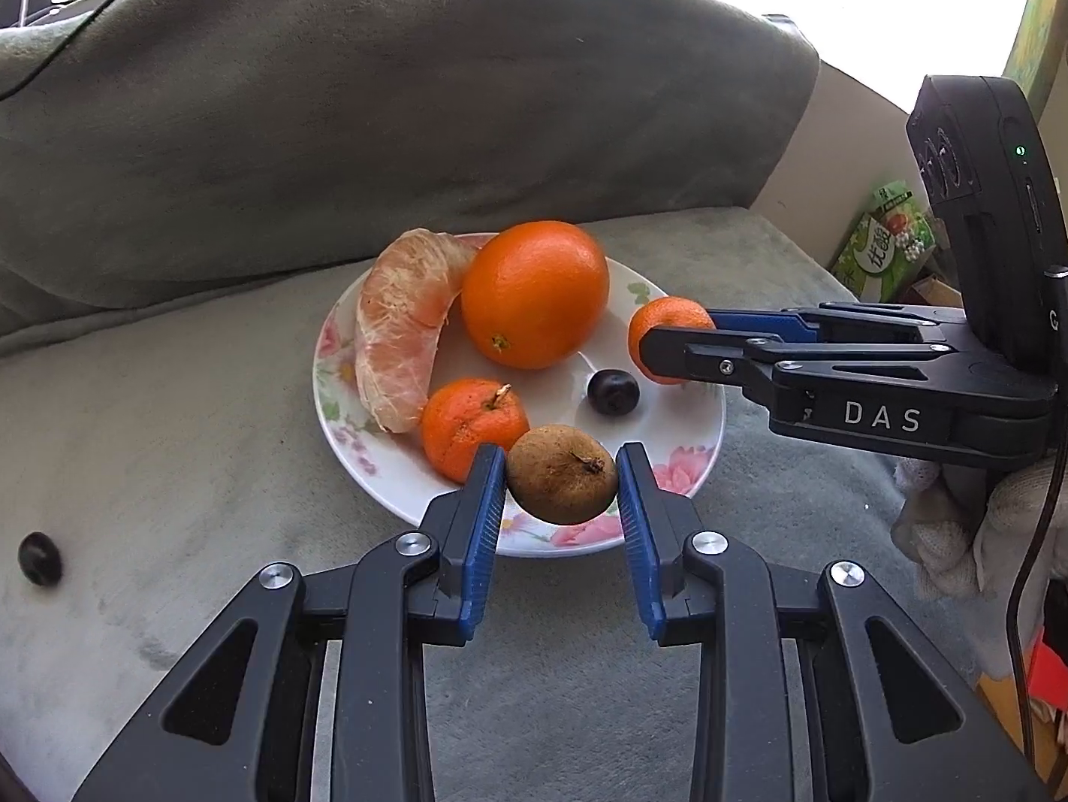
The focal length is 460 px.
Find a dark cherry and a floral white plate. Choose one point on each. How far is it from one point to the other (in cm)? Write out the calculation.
Dark cherry: pixel (613, 391), depth: about 20.3 cm
Floral white plate: pixel (330, 378), depth: about 16.5 cm
Difference in the image plane: about 11.4 cm
Depth difference = 20.3 - 16.5 = 3.8 cm
Total distance = sqrt(difference in the image plane^2 + depth difference^2) = sqrt(11.4^2 + 3.8^2) = 12.0 cm
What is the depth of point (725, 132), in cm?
34.6
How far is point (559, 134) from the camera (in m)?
0.280
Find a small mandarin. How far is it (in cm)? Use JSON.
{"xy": [476, 428], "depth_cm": 15.7}
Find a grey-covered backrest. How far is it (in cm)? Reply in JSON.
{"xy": [388, 86], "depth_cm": 19.3}
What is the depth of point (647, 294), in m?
0.247
